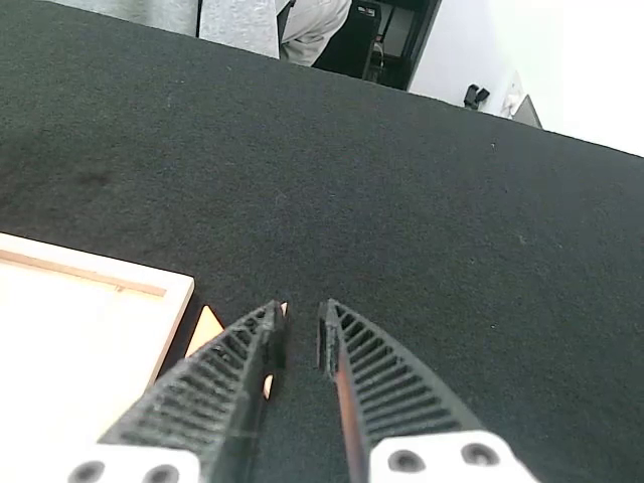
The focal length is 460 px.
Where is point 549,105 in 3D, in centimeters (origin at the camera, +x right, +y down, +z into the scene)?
(36.3, -20.1, 71.4)

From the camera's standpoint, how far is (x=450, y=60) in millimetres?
889

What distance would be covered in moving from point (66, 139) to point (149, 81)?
0.080 m

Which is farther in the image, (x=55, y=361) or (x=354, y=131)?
(x=354, y=131)

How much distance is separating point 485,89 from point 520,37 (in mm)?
113

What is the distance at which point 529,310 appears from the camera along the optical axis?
0.251 meters

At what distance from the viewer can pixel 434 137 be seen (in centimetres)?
34.2

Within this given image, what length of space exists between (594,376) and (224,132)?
0.258m

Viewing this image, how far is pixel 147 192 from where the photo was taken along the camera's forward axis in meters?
0.265

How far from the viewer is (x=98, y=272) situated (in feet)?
0.727

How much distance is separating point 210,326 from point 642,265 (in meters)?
0.265

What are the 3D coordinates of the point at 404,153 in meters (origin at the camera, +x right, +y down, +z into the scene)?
(0.062, -0.058, 0.324)

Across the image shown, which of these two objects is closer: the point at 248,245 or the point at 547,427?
the point at 547,427

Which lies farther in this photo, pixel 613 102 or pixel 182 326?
pixel 613 102

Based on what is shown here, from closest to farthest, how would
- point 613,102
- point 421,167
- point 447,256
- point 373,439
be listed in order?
point 373,439 < point 447,256 < point 421,167 < point 613,102

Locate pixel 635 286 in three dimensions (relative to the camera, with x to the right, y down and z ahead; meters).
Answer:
(0.191, 0.031, 0.274)

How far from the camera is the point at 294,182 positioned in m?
0.288

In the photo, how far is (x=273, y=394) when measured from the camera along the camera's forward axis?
0.201 metres

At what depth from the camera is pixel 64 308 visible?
0.211m

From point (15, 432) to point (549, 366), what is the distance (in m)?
0.240

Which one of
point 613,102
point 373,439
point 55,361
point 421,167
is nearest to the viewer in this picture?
point 373,439

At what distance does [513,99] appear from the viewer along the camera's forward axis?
0.806m

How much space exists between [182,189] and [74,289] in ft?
0.271
